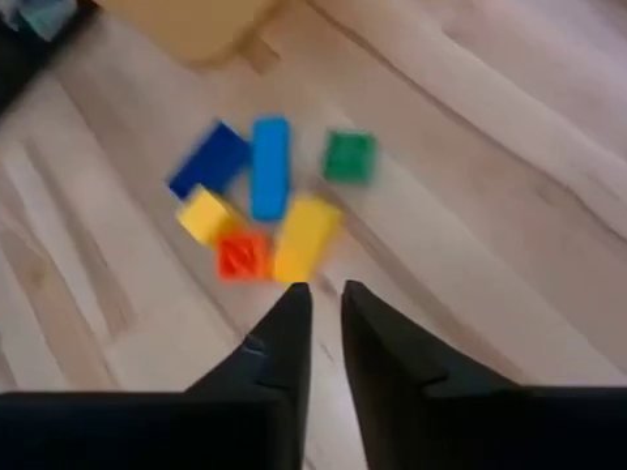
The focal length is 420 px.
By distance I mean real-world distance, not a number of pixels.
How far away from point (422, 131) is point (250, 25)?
16.6 cm

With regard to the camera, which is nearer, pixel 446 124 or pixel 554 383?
pixel 554 383

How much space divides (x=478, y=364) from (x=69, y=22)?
1.597 ft

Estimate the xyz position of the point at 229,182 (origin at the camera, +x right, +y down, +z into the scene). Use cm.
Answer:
(-6.4, -4.0, 31.8)

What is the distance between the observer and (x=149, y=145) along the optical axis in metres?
0.359

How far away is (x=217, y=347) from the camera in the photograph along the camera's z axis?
30.2cm

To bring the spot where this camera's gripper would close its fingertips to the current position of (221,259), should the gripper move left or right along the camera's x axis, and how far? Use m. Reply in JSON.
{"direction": "left", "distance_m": 0.069}

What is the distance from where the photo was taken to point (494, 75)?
28.4 cm

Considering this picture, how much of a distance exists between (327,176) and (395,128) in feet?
0.195

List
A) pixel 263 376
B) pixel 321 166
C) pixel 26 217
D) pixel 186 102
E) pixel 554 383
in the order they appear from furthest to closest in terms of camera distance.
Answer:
1. pixel 26 217
2. pixel 186 102
3. pixel 321 166
4. pixel 554 383
5. pixel 263 376

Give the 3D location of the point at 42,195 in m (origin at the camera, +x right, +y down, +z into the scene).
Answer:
(-0.255, -0.037, 0.386)

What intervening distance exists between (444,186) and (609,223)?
9.3 cm

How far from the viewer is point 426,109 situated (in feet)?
0.961

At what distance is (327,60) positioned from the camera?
0.324 metres

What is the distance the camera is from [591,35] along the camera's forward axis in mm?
271

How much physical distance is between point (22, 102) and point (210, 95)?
228mm

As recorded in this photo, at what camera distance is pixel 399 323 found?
8.2 cm

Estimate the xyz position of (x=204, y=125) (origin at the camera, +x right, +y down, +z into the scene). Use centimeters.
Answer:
(-9.0, -9.0, 34.5)

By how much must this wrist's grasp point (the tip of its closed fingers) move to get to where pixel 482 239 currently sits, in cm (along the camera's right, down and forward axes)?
(9.8, -1.5, 15.6)

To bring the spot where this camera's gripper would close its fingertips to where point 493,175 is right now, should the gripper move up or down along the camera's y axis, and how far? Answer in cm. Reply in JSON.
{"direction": "up", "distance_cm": 5.5}

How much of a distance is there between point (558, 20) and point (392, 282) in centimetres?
20.1

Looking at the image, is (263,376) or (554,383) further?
(554,383)

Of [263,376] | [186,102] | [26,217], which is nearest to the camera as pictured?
[263,376]

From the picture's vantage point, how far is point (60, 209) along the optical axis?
37.5 centimetres

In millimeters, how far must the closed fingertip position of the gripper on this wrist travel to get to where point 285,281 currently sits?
184

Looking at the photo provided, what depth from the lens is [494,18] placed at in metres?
0.292

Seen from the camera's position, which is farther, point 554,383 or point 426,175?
point 426,175
